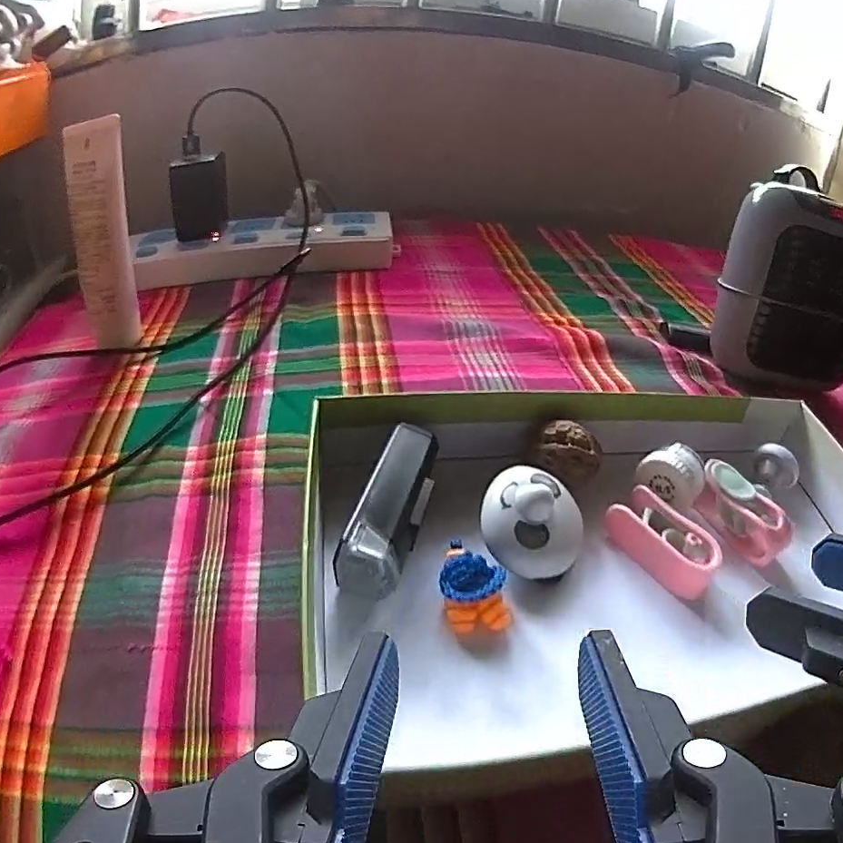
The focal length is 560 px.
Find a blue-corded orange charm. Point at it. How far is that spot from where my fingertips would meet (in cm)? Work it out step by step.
Where the fingertips would meet: at (485, 649), depth ~ 13.1 cm
Blue-corded orange charm: at (469, 582), depth ~ 17.5 cm
Forward = object depth - fingertip depth = 17.5 - 13.1 = 4.4 cm
Right of the fingertips ~ -0.5 cm
Down from the fingertips ~ -1.0 cm
Distance = sqrt(forward**2 + right**2 + down**2) = sqrt(4.4**2 + (-0.5)**2 + (-1.0)**2) = 4.5 cm
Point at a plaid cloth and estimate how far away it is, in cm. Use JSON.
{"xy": [122, 631], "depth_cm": 16.3}
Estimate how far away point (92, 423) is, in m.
0.234
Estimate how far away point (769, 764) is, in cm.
15.6
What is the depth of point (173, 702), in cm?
15.0
